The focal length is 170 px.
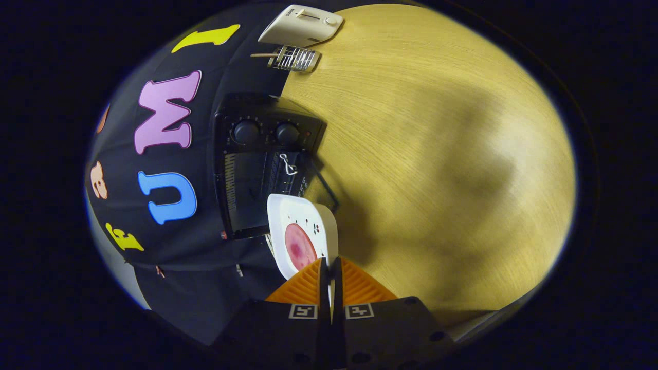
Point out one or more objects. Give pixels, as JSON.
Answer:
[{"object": "white plate", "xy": [292, 213]}, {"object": "toaster oven", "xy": [264, 159]}, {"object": "wooden table", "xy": [437, 154]}]

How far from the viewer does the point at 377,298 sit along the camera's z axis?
7.2cm

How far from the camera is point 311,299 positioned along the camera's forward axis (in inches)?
2.88
